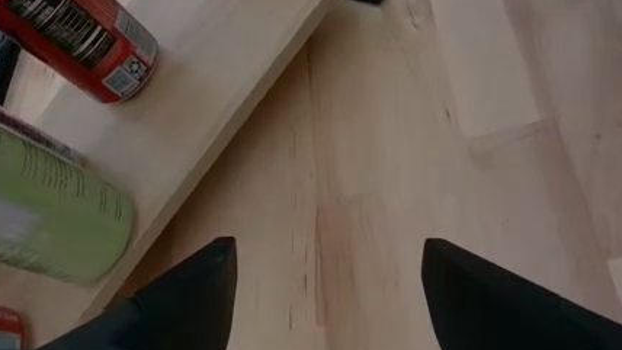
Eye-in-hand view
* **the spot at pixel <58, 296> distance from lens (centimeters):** 28.7
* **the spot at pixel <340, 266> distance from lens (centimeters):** 26.6
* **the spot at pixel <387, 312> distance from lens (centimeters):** 24.4
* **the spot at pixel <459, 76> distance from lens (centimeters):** 28.5
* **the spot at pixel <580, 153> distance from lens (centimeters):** 23.8
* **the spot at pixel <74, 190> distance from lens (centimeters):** 24.4
